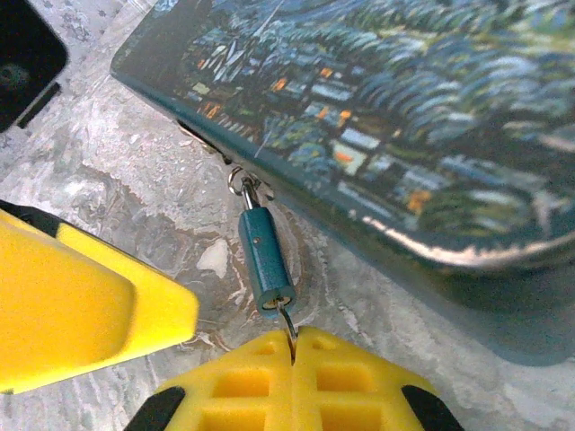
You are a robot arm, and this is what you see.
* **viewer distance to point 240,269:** 15 cm
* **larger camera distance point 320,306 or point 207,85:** point 320,306
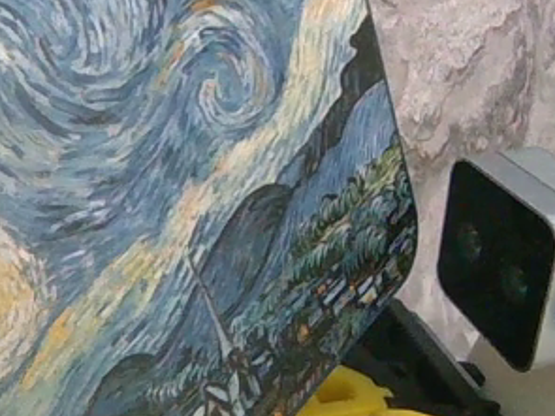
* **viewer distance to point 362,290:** 16 cm
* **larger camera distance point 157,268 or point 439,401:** point 439,401
